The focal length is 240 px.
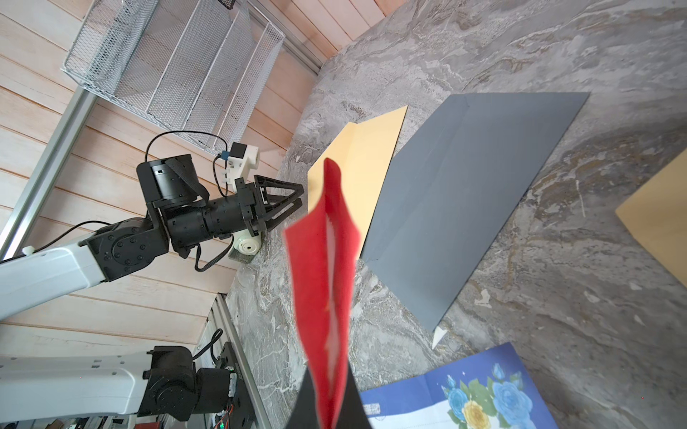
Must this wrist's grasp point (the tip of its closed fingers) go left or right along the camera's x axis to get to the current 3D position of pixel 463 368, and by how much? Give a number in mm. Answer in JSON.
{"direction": "right", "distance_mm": 99}

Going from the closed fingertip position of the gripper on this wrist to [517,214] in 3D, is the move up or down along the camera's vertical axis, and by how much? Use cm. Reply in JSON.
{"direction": "up", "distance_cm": 4.9}

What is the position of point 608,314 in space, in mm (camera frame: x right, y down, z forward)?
(164, 57, 141)

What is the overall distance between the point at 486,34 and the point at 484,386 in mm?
338

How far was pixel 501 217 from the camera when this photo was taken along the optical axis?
0.202 m

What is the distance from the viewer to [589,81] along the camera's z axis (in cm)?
18.9

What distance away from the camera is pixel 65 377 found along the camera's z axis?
29.3 centimetres

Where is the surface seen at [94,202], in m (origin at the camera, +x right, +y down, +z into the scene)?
(-0.543, -0.020, 0.552)

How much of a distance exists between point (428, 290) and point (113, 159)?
27.75 inches

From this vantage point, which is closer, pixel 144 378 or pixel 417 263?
pixel 417 263

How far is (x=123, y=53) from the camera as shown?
0.488 m

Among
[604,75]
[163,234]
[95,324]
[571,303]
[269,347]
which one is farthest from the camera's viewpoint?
[95,324]

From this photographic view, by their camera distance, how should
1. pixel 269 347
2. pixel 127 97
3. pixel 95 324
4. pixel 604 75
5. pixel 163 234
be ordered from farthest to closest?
pixel 95 324
pixel 127 97
pixel 269 347
pixel 163 234
pixel 604 75

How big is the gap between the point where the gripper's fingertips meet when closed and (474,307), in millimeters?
157

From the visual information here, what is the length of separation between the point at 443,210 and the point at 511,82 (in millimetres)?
136

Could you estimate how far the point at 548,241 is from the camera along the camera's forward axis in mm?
174

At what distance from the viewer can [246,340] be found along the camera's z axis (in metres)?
0.478

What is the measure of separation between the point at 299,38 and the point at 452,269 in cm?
75.8

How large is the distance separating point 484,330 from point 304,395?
7.02 inches

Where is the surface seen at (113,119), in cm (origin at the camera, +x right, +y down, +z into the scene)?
(-49.2, -19.7, 54.6)

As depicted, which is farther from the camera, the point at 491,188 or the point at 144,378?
the point at 144,378

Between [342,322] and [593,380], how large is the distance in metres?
0.171

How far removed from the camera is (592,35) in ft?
0.651

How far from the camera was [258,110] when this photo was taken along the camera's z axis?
71.6cm

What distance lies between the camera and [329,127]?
533 mm

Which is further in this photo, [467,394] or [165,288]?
[165,288]

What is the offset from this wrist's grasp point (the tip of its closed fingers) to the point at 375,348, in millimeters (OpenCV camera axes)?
(47, 84, 157)
